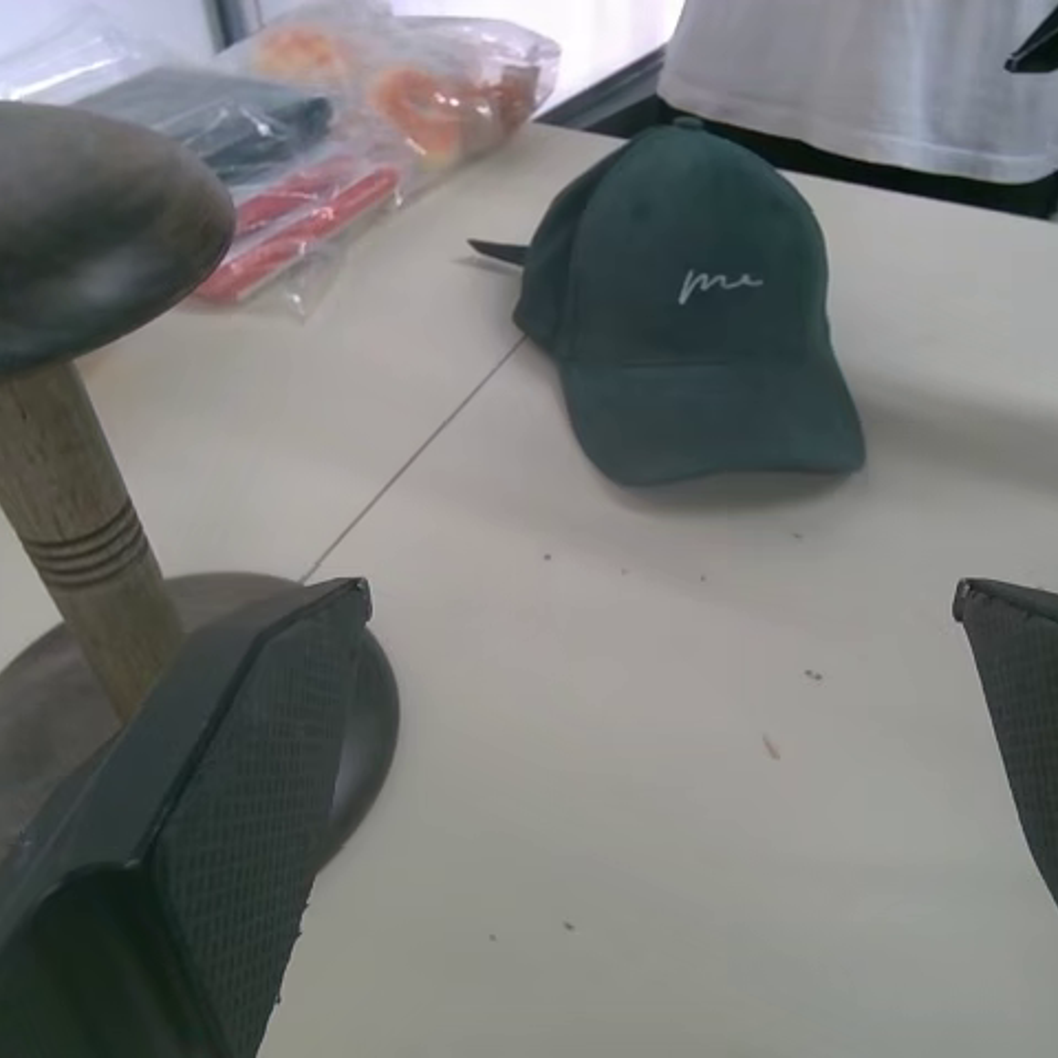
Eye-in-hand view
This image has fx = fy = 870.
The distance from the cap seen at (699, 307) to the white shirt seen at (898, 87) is 46.4 centimetres.
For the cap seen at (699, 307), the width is 16.7 centimetres.
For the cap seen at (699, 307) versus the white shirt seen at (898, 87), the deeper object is the white shirt.
